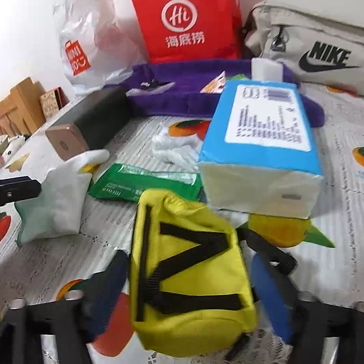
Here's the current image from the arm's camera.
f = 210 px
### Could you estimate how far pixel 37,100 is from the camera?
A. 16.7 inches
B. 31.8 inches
B

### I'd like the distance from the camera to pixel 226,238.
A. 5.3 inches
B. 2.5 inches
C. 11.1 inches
A

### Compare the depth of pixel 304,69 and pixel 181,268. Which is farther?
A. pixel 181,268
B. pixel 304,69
B

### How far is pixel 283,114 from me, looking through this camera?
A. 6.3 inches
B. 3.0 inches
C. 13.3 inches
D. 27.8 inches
A

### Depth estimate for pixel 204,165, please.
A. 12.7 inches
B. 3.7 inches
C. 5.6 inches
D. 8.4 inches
C

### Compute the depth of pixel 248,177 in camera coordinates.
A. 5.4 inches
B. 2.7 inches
A

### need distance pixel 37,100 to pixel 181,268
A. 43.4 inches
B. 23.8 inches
A

